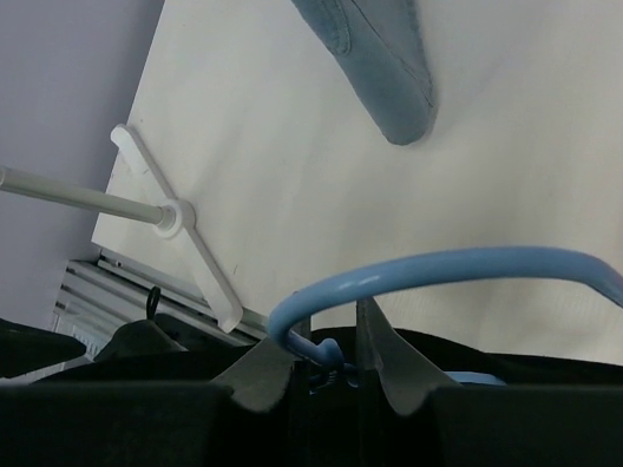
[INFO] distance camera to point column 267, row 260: 61 cm
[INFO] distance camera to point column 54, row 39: 66 cm
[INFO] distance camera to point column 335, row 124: 59 cm
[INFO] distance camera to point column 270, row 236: 61 cm
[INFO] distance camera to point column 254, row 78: 66 cm
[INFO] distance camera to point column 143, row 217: 62 cm
